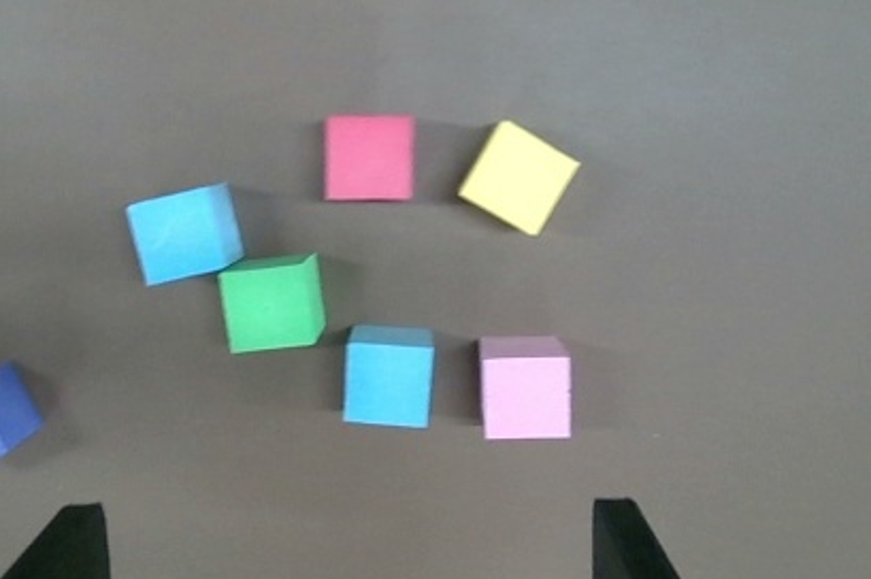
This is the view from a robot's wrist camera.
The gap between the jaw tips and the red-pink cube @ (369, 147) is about 43 cm.
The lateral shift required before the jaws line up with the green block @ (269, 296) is 8 cm to the left.
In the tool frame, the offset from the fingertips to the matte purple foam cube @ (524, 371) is 10 cm to the right, 10 cm down and 42 cm forward.
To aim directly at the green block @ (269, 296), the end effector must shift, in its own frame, down.
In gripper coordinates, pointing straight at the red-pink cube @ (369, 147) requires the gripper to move up.
